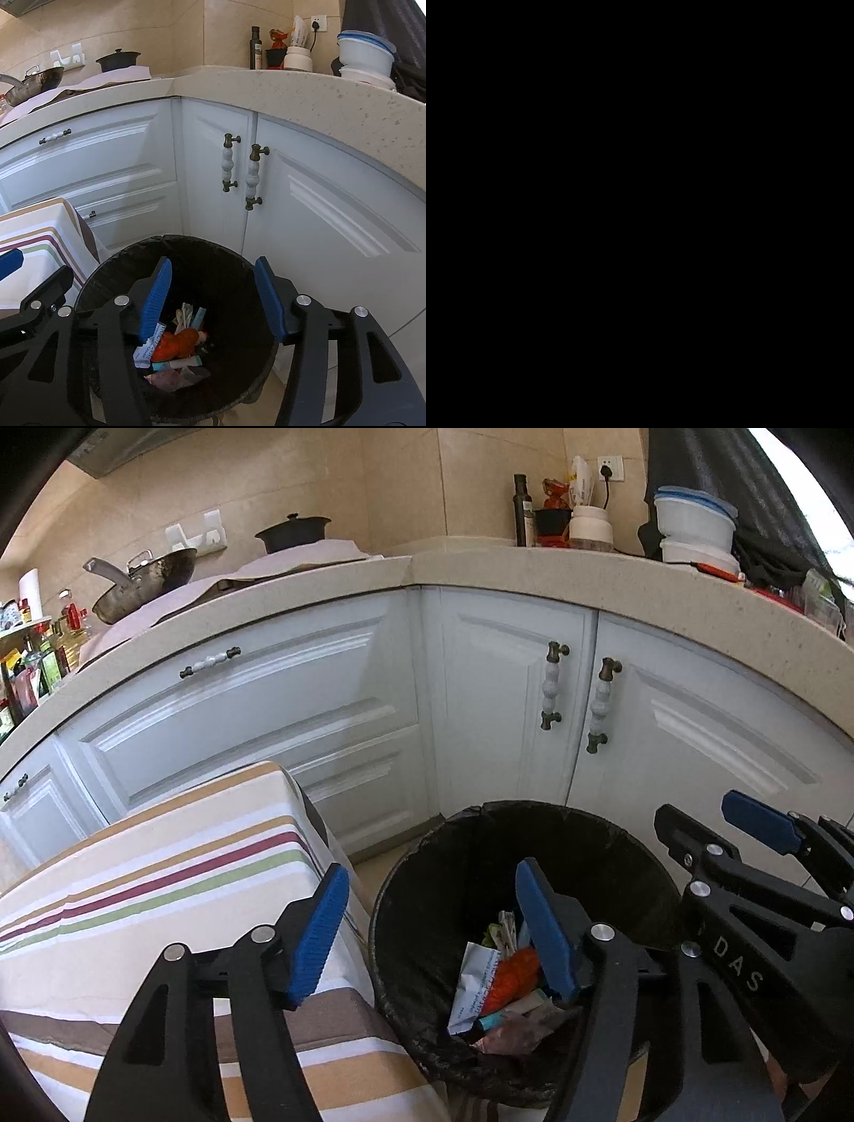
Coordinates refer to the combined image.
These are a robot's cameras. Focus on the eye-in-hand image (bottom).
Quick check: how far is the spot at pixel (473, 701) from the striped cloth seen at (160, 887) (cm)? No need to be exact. About 54cm.
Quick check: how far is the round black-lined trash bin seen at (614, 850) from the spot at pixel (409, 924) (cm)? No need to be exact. About 21cm.
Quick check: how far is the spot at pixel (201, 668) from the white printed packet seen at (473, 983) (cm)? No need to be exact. About 60cm.
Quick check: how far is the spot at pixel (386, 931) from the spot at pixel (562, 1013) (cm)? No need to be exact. About 21cm.
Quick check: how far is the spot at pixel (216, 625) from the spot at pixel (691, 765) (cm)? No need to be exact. About 68cm.
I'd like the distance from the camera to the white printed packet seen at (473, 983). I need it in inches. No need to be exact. Around 11in.
